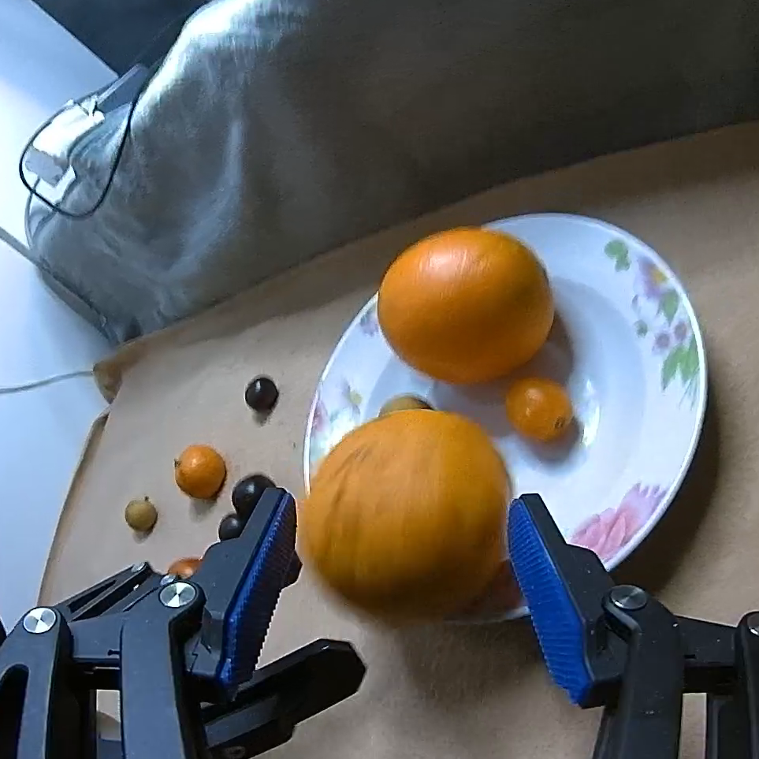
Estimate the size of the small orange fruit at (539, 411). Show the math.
True span ≈ 2.5 cm
Opposite edges: (539, 377), (539, 443)
Apparent span = 443 - 377 = 66 px
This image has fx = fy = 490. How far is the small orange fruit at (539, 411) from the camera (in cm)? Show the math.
Depth = focal length * true span / apparent span = 490 * 2.5 / 66 = 18.6 cm
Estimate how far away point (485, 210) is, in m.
0.262
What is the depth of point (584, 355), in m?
0.191
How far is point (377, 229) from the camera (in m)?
0.300
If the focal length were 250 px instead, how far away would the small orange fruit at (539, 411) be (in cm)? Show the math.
Depth = focal length * true span / apparent span = 250 * 2.5 / 66 = 9.5 cm
